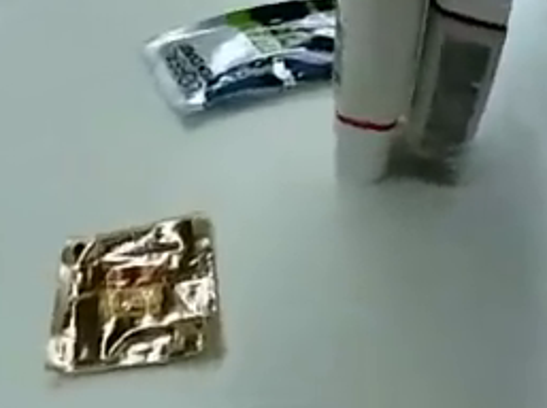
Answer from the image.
- Next: depth of the gold sachet located at 135,294 minus depth of the white pump bottle located at 465,20.
A. 0.01 meters
B. 0.02 meters
- B
- Next: depth of the dark printed packet located at 247,47 minus depth of the spot at 492,47.
A. 0.05 meters
B. 0.08 meters
C. 0.14 meters
- C
- the spot at 490,387 vs the spot at 26,162, which is further away
A. the spot at 490,387
B. the spot at 26,162
- B
- What is the distance between the dark printed packet located at 247,47 and the gold sachet located at 135,294, measured point to point?
A. 0.18 meters
B. 0.30 meters
- A
- Which one is less deep in the scene, the spot at 96,334 or the spot at 30,243?
A. the spot at 96,334
B. the spot at 30,243
- A
- How far is the spot at 496,222 from me, looking through this camera?
A. 0.18 meters
B. 0.38 meters
- A
- How far does the white pump bottle located at 465,20 sit from the spot at 496,222?
A. 0.09 meters
B. 0.04 meters
C. 0.02 meters
- A
- The spot at 492,47 and the spot at 96,334: distance?
A. 0.18 meters
B. 0.07 meters
C. 0.11 meters
- A
